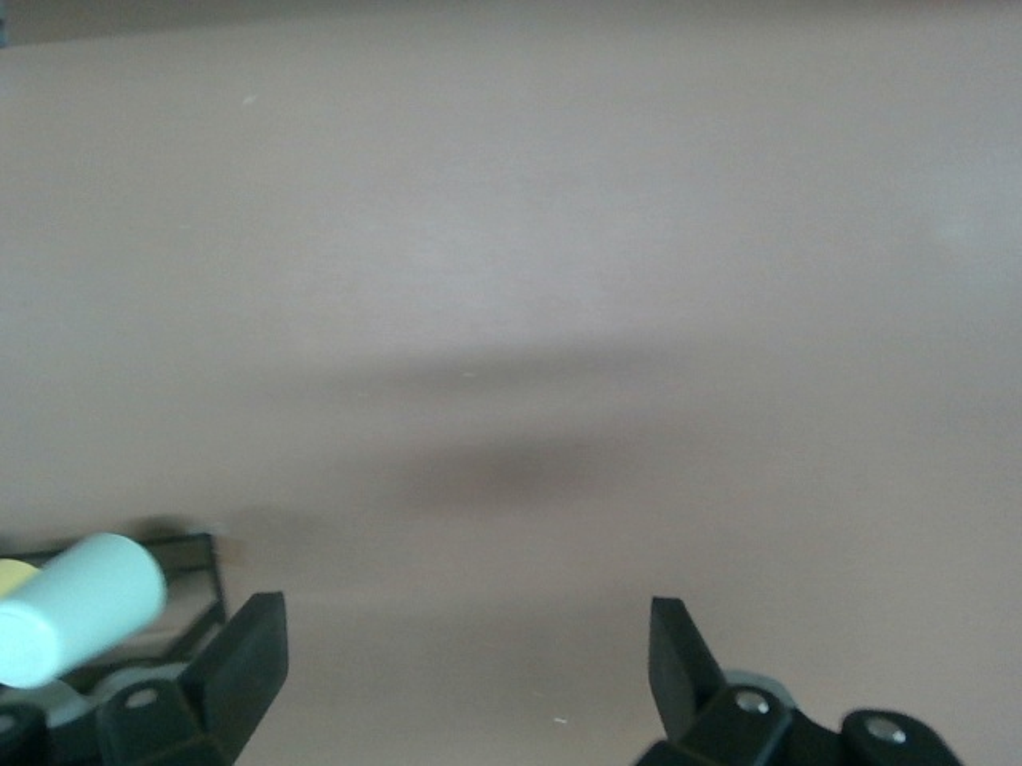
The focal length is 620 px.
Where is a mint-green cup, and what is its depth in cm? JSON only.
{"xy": [80, 605], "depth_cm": 38.7}
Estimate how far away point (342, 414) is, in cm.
51.5
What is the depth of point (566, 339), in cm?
51.2
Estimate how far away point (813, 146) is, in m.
0.494
